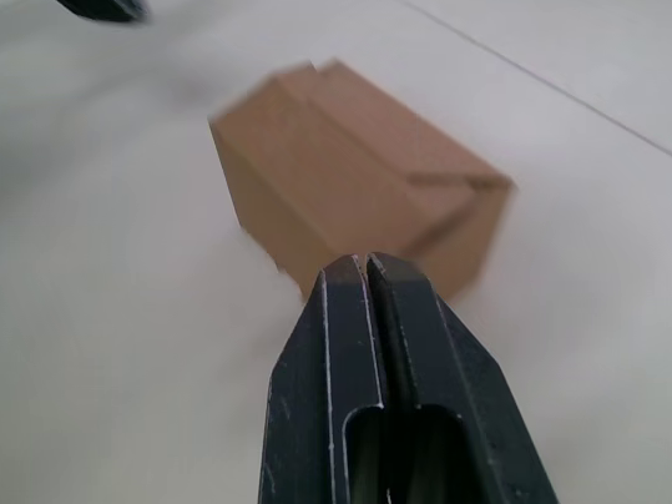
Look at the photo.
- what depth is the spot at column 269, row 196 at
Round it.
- 19 centimeters.
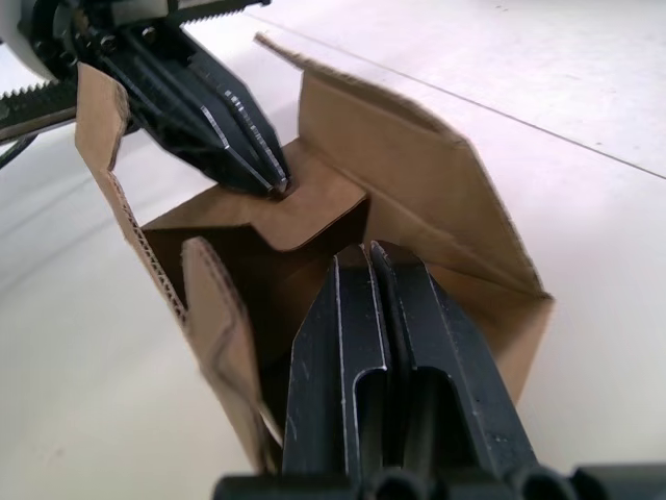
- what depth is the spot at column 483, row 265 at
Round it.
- 10 centimeters.
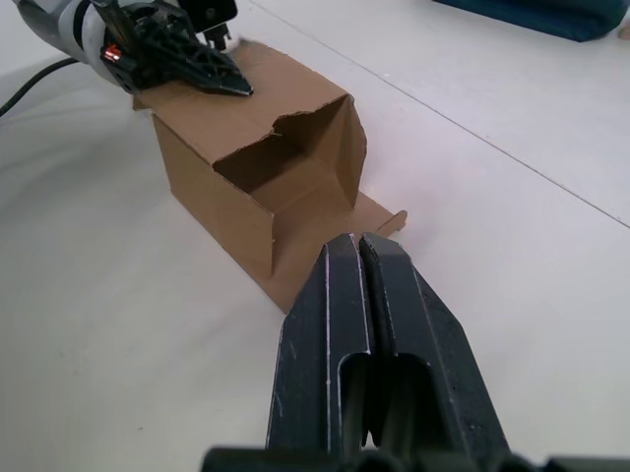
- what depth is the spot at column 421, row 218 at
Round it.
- 27 centimeters.
